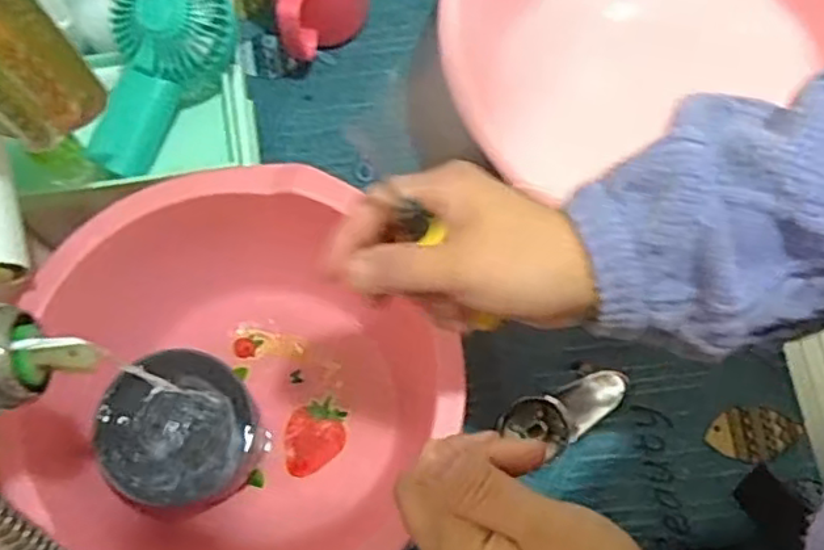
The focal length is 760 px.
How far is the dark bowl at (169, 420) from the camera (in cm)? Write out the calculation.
Edges: (91, 433), (267, 433)
Real size ≈ 12.7 cm
Size in pixels = 267 - 91 = 176 px
Distance = focal length · real size / size in pixels = 760 · 12.7 / 176 = 54.8 cm
